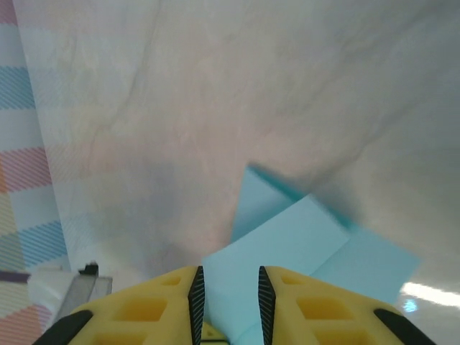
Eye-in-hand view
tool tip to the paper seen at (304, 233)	0.067 m.
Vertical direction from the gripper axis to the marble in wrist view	Up.
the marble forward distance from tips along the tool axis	0.158 m.
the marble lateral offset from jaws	Left by 0.053 m.
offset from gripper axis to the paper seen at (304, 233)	Right by 0.039 m, down by 0.020 m.
